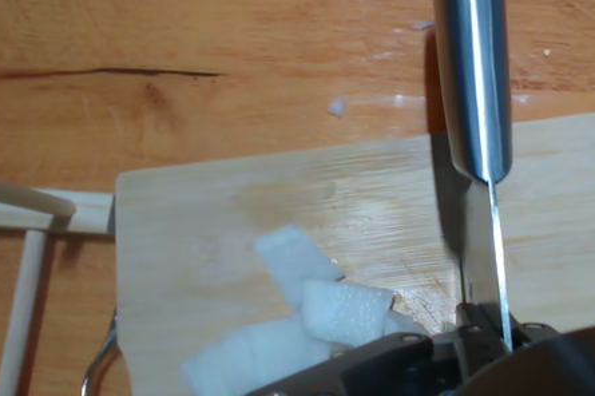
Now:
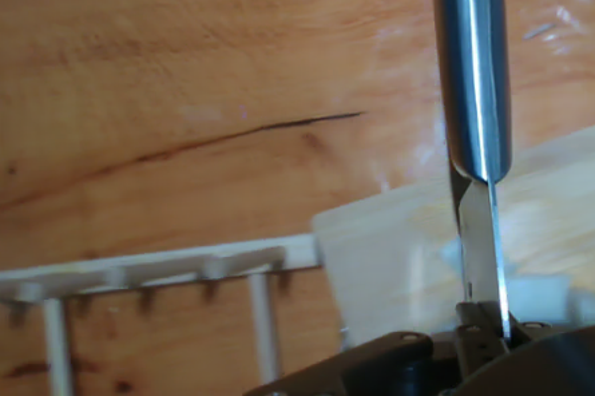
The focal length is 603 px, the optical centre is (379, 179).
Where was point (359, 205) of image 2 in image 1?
[177, 168]
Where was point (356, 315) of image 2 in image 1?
[133, 300]
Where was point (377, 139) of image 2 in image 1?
[227, 106]
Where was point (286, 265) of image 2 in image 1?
[72, 226]
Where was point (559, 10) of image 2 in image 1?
hidden
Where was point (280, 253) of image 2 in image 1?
[67, 208]
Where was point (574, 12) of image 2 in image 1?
hidden
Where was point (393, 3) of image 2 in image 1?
out of view
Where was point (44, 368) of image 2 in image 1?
out of view
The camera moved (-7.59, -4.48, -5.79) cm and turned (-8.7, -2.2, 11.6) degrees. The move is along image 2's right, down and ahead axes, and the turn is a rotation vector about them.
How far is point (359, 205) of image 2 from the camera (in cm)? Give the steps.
Same point in image 1: (177, 168)
Lens distortion: small
Without the rotation = (177, 168) rotated by (8.7, 2.2, -11.6) degrees = (193, 116)
Disparity in x = 193 - 359 = -166 px
Pixels from centre = 193 - 379 = -186 px
Depth = (focal length * move right - pixels from centre * move ahead) / disparity = (603 * (-7.59) - (-186) * (-5.79)) / (-166) = (-4576.77 - 1076.94) / (-166) = -5653.71 / (-166) = 34.1 cm
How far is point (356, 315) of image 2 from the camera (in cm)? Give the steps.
Same point in image 1: (133, 300)
Lens distortion: small
Without the rotation = (133, 300) rotated by (8.7, 2.2, -11.6) degrees = (184, 249)
Disparity in x = 184 - 356 = -172 px
Pixels from centre = 184 - 379 = -195 px
Depth = (focal length * move right - pixels from centre * move ahead) / disparity = (603 * (-7.59) - (-195) * (-5.79)) / (-172) = (-4576.77 - 1129.05) / (-172) = -5705.82 / (-172) = 33.2 cm
